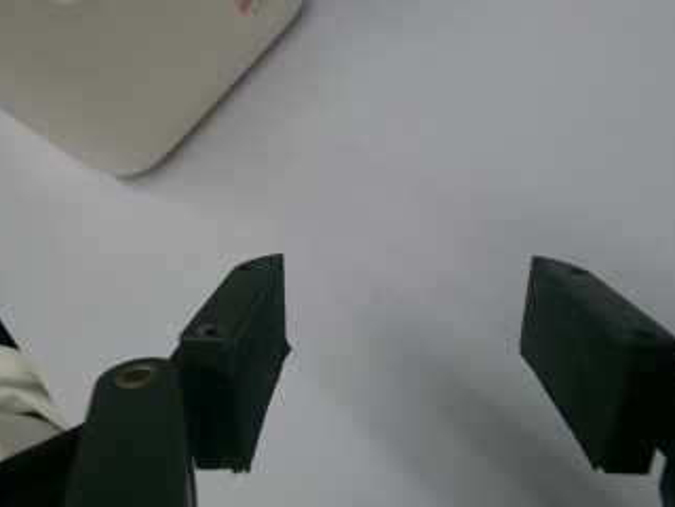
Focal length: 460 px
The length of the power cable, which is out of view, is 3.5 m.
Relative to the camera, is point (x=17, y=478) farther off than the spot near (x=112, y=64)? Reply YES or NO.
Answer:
NO
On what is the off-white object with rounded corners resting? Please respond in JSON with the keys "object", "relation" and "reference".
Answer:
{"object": "off-white object with rounded corners", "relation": "on", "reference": "white surface"}
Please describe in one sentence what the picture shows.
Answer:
The picture shows two dark gripper fingers above a plain white surface, with part of an off-white, round-cornered object visible at the upper left.
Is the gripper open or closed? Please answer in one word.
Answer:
Open
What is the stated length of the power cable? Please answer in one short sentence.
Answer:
The stated length of the power cable is 3.5 m.
